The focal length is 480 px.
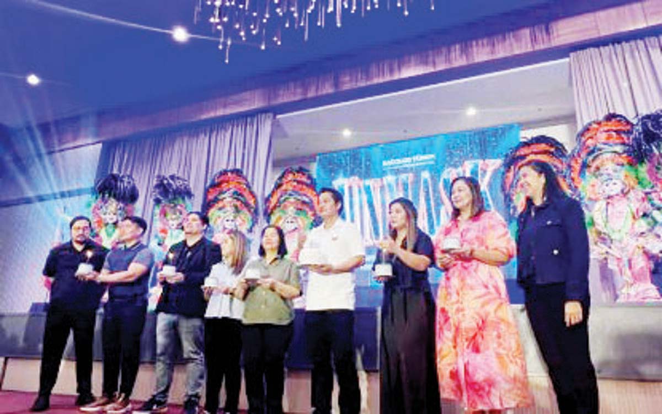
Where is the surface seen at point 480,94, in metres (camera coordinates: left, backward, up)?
(-1.86, -5.95, 1.41)

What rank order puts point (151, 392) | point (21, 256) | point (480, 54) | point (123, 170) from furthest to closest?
point (21, 256), point (123, 170), point (480, 54), point (151, 392)

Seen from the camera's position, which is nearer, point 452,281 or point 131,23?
point 452,281

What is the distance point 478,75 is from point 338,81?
1.65m

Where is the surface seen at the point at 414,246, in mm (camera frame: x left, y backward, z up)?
(-478, -2725, -224)

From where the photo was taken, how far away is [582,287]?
6.98ft

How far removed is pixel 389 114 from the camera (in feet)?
21.3

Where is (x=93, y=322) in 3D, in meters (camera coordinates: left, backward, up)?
(1.88, -3.76, -0.91)

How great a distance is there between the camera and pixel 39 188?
26.6ft

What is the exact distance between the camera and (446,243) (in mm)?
2301

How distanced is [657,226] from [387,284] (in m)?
2.85

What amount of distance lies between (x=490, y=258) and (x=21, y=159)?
8452 millimetres

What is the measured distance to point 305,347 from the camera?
360 cm

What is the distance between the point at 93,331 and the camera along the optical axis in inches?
149

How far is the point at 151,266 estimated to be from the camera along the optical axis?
3.67 meters

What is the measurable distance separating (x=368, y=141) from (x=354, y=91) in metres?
1.72

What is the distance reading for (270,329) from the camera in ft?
9.66

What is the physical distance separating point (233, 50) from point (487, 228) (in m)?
4.33

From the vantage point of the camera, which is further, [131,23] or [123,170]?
[123,170]

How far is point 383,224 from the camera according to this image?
266 inches

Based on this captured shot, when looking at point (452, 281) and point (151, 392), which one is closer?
point (452, 281)

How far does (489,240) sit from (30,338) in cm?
450

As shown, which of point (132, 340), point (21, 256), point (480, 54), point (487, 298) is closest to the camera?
point (487, 298)
